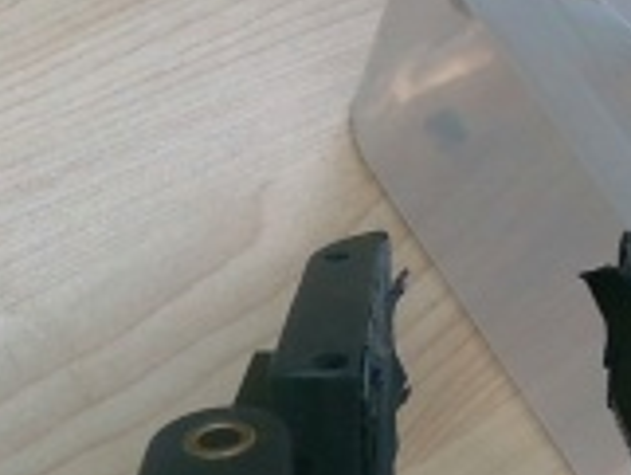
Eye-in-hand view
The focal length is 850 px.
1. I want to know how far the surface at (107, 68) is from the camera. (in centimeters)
24.3 cm
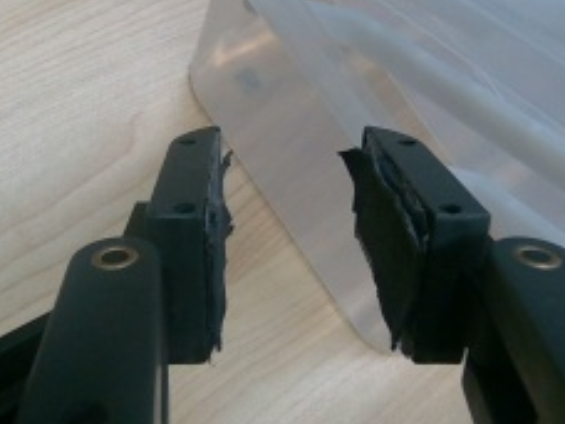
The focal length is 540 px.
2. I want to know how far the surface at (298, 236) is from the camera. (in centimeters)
23.9 cm
